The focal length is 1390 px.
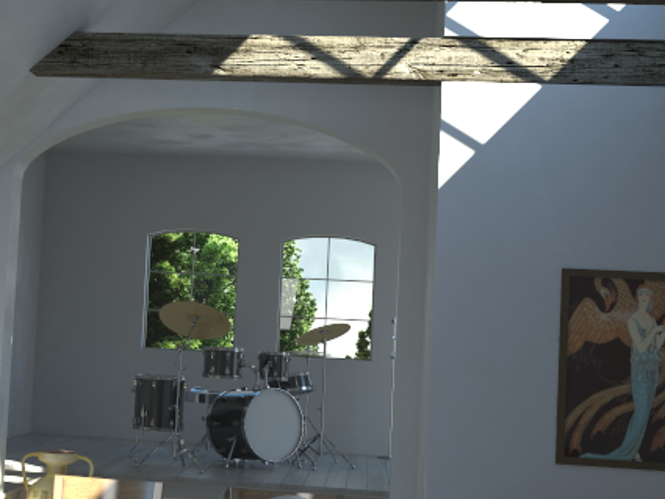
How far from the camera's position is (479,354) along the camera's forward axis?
303 inches

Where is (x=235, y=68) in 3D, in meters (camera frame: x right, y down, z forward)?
(-0.55, -1.03, 7.85)

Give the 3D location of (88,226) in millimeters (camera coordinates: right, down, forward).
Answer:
(-2535, -244, 14275)

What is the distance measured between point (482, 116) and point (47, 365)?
768cm

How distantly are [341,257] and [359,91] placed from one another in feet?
17.5

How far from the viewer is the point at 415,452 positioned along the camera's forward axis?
352 inches

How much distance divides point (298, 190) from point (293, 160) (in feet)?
1.02

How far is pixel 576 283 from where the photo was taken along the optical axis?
7706mm

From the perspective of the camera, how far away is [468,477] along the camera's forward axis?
765 cm

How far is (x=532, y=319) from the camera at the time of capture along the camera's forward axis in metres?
7.70

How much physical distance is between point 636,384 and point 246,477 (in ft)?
13.7

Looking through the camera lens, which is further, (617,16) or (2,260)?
(2,260)

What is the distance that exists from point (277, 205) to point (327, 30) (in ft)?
17.2

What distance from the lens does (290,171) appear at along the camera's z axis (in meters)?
14.3

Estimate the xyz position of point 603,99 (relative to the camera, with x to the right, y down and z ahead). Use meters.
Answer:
(1.45, -0.81, 7.77)

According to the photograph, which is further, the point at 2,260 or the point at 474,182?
the point at 2,260

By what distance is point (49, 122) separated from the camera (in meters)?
9.04

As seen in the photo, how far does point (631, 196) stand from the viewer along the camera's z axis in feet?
25.4

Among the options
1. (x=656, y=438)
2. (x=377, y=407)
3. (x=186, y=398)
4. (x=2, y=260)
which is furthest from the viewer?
(x=377, y=407)

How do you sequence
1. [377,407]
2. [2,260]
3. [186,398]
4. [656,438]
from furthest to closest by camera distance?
[377,407]
[186,398]
[2,260]
[656,438]

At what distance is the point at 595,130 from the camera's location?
776cm

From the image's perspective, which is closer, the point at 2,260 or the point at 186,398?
the point at 2,260

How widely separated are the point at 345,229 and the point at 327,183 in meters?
0.50
